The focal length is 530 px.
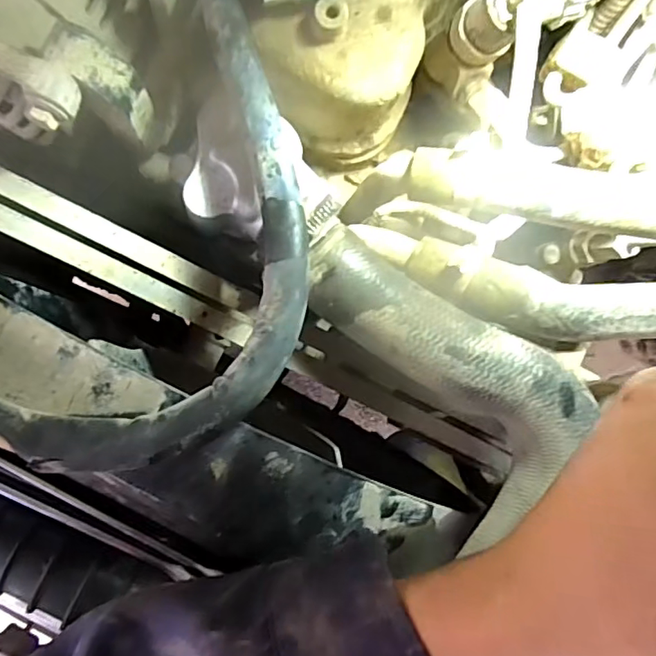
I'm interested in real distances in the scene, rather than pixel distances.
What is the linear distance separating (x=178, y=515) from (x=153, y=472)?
0.022 m

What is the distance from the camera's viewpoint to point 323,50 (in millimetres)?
260

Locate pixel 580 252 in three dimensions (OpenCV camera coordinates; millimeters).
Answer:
(165, -51, 386)

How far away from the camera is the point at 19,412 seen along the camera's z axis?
7.70 inches

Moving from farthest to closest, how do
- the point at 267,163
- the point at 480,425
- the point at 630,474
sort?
the point at 480,425 > the point at 267,163 > the point at 630,474

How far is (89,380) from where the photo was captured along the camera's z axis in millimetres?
212

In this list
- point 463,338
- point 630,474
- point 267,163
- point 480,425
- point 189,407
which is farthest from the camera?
point 480,425

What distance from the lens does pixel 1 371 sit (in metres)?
0.213

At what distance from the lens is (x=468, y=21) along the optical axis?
27.1cm

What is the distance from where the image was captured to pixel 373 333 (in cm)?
25.5

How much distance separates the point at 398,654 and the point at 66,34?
264mm

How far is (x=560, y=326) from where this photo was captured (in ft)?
0.839

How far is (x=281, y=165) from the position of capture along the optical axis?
0.228m

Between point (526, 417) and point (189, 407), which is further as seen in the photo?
point (526, 417)

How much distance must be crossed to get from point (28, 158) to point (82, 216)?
0.041 m

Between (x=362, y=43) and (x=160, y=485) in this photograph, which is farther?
(x=362, y=43)

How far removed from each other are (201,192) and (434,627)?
0.668ft

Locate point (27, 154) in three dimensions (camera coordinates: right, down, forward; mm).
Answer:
(-154, -88, 252)

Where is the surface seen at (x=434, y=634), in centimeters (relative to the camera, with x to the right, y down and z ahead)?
(2.9, 8.8, 16.0)

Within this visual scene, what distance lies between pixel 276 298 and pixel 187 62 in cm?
17.3

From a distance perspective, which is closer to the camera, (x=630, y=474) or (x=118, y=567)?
(x=630, y=474)

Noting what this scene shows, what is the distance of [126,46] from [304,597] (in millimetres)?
286

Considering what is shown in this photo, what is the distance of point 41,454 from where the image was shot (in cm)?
19.2
